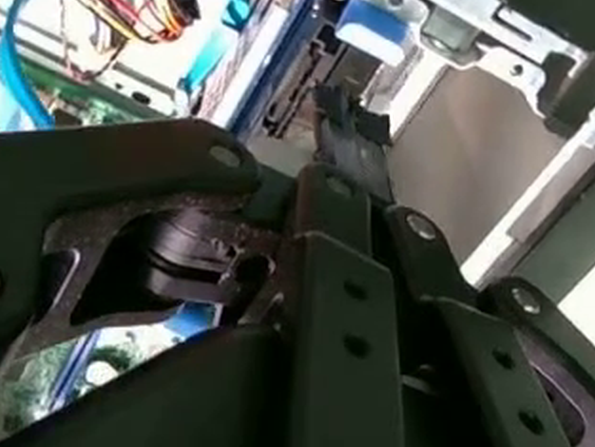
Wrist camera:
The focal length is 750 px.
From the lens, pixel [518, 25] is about 16.7 centimetres away.
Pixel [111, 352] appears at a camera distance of 43.1 centimetres.
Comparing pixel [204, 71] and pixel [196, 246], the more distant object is pixel [204, 71].
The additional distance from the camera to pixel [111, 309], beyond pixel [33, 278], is 3.3 centimetres.
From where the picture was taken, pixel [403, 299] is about 11.2 centimetres away.
